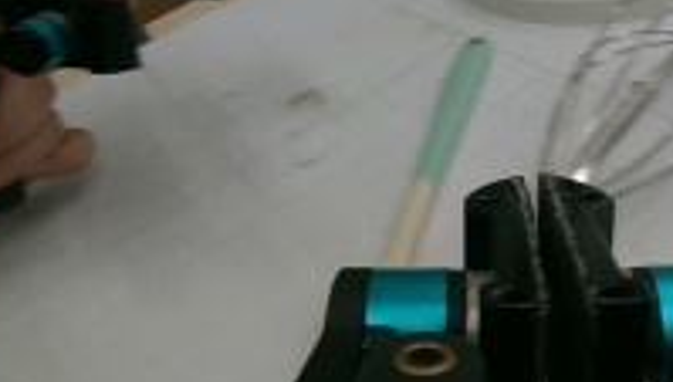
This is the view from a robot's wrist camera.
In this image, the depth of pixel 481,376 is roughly 6.3cm.
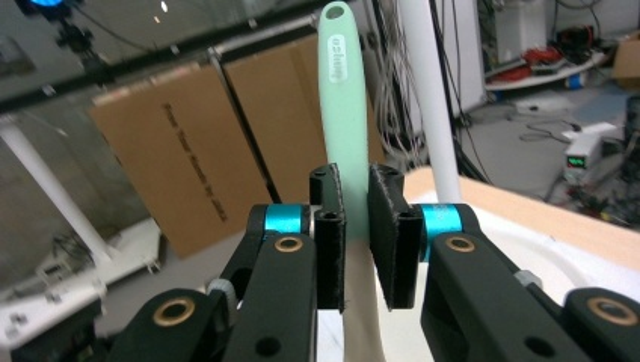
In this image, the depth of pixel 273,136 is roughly 186.3cm.
